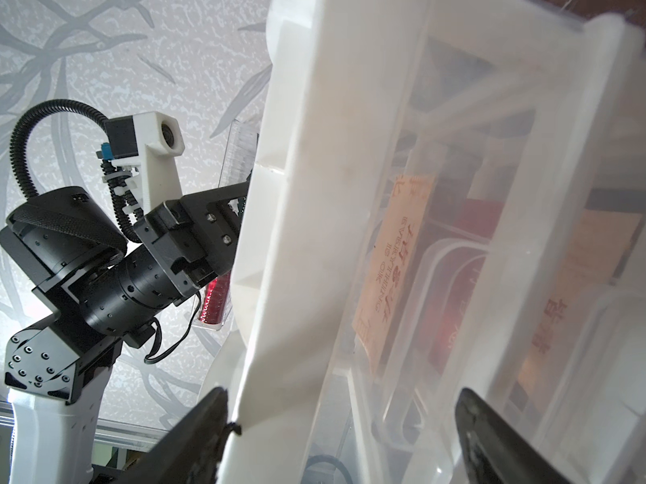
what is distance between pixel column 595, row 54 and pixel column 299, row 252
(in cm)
10.1
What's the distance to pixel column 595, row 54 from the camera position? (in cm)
7.5
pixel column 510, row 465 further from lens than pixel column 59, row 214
No
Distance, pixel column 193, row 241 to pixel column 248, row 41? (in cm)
46.2
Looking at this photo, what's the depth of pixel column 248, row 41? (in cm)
52.3
